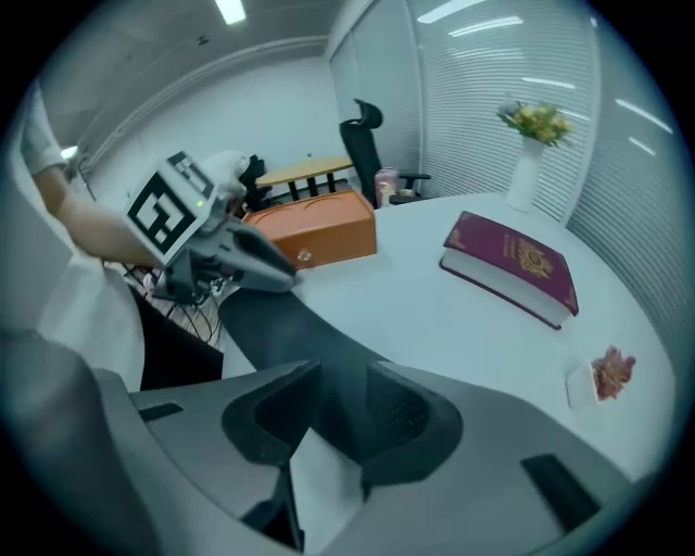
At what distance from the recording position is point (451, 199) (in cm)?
41.9

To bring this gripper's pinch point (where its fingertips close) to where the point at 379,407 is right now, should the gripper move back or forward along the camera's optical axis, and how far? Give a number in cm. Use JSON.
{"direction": "back", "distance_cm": 1.9}

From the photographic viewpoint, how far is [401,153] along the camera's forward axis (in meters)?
1.264

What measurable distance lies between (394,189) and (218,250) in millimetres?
1025

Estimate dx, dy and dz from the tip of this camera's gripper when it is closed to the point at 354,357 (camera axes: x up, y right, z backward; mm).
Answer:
(-27, 17, -53)

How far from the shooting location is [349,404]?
0.135m

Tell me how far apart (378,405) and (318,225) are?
0.231m

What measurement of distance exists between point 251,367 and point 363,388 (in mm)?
131

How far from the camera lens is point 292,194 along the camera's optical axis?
4.929 feet

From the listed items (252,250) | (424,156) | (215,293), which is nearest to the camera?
(252,250)

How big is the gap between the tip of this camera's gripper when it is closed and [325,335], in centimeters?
8.2

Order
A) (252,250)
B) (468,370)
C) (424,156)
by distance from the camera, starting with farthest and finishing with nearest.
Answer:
(424,156) > (252,250) > (468,370)

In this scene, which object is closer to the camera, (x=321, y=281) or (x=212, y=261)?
(x=212, y=261)

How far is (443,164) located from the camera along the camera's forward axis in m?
0.907

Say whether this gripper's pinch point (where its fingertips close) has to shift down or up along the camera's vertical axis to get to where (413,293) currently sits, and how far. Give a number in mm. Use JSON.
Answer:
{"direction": "up", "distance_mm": 34}

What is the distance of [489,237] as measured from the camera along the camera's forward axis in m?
0.207

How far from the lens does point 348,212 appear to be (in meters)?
0.257

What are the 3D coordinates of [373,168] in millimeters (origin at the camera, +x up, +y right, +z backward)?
(686, 177, -894)

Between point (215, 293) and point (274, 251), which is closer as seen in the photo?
point (274, 251)

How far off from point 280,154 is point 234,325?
3.208 meters

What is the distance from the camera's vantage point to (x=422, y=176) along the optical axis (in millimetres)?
1026

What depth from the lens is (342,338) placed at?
7.19 inches

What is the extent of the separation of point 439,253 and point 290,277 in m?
0.246

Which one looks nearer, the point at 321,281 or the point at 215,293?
the point at 321,281

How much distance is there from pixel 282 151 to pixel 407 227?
3110mm

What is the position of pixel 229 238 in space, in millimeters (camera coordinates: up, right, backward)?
(45, -126, -156)

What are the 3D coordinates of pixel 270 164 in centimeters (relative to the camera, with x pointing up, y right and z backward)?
(202.0, -128.6, -238.6)
